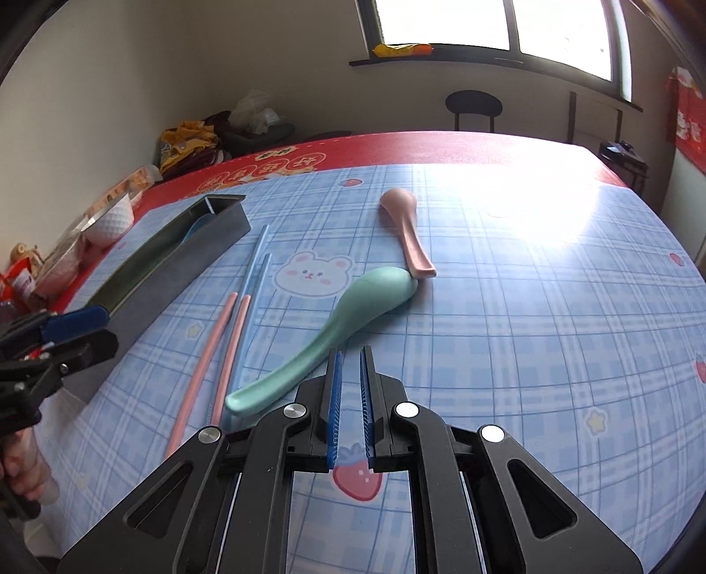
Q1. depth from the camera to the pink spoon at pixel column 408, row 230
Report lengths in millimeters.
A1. 223 mm.

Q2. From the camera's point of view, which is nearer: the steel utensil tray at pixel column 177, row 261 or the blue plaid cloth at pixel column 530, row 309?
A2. The blue plaid cloth.

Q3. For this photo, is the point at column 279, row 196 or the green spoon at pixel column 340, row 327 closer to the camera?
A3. The green spoon at pixel column 340, row 327.

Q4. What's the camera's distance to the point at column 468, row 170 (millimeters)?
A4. 311 mm.

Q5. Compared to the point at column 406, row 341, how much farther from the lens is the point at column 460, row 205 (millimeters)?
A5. 95 mm.

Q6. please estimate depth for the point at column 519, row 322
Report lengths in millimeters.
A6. 149 mm.

